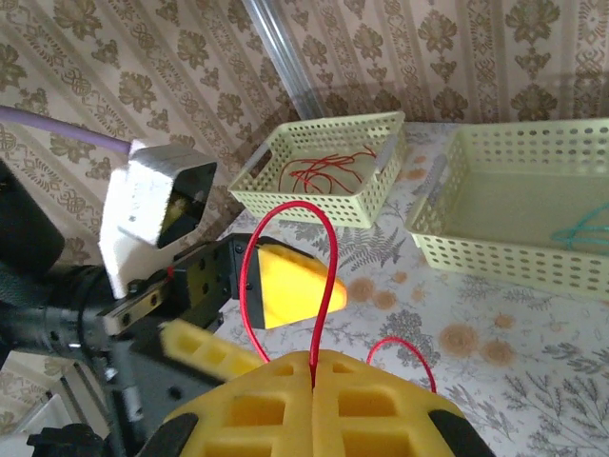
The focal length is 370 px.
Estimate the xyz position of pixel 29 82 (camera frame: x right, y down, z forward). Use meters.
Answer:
(-0.416, -0.219, 0.551)

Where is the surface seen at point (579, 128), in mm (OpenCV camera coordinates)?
(337, -124, 453)

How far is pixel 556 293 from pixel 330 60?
2.049ft

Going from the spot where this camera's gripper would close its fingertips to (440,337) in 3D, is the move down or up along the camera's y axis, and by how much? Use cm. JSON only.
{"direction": "down", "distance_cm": 9.1}

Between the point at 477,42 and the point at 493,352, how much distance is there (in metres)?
0.472

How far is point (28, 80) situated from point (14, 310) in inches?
19.92

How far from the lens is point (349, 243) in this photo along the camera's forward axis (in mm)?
591

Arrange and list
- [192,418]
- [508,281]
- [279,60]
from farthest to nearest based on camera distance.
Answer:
[279,60] → [508,281] → [192,418]

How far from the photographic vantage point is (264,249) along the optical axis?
23.6 centimetres

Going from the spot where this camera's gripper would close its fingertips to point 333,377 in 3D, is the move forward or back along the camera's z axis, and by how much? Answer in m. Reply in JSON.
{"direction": "back", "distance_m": 0.018}

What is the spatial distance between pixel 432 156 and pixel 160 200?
0.573m

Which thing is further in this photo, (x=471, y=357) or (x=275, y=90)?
(x=275, y=90)

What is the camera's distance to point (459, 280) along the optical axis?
466 mm

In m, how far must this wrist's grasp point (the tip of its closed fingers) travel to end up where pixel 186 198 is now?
0.115

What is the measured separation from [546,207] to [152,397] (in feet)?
1.688

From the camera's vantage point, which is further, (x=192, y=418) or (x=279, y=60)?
(x=279, y=60)

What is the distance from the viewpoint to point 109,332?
16.2 cm

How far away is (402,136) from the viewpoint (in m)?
0.637

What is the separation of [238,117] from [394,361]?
60.7cm

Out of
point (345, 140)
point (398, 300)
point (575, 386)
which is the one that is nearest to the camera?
point (575, 386)

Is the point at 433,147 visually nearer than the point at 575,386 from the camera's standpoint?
No

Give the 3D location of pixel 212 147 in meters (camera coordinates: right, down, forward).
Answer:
(-0.200, -0.172, 0.786)

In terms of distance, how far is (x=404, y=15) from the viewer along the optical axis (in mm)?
623

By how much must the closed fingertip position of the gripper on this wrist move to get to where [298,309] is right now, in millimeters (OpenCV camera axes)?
(-7, 17, 145)

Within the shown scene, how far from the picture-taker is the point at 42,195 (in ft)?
1.944

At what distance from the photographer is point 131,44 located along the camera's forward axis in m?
0.636

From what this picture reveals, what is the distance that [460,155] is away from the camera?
1.792 ft
